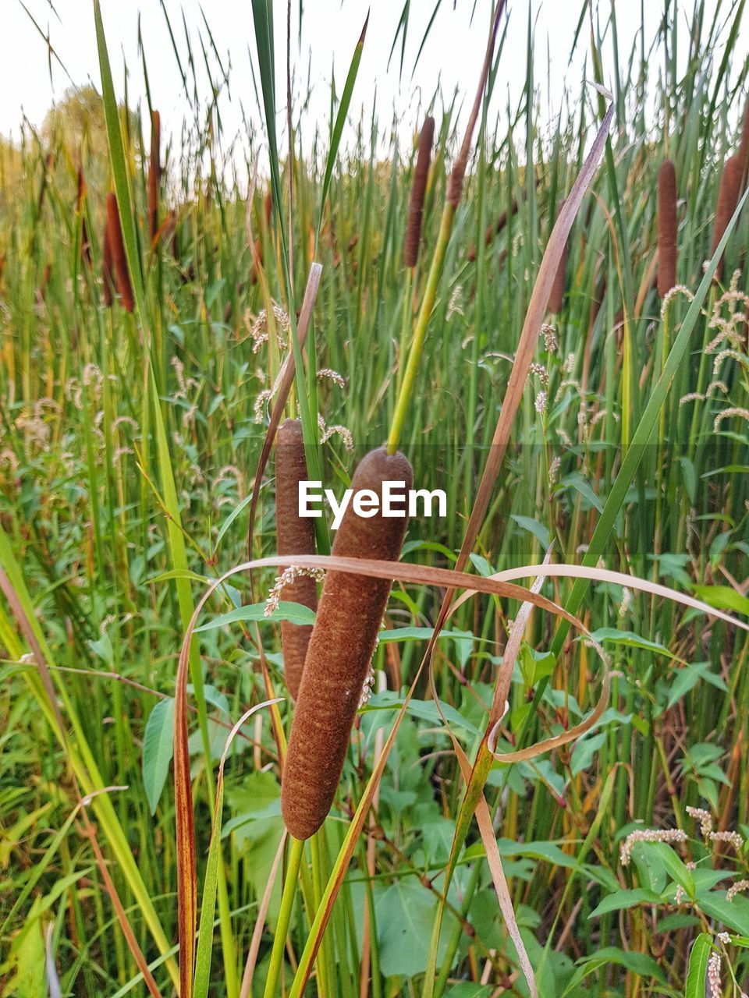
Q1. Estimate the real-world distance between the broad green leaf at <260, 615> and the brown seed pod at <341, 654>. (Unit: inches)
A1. 3 inches.

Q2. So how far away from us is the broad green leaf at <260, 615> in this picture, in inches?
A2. 15 inches.

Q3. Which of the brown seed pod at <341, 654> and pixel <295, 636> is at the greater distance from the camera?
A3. Pixel <295, 636>.

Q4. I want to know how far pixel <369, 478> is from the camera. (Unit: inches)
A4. 11 inches.

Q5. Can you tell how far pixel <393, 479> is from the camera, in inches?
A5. 11 inches.

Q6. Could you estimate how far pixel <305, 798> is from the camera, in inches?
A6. 13 inches.

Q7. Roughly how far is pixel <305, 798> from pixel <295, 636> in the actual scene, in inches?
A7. 3 inches.

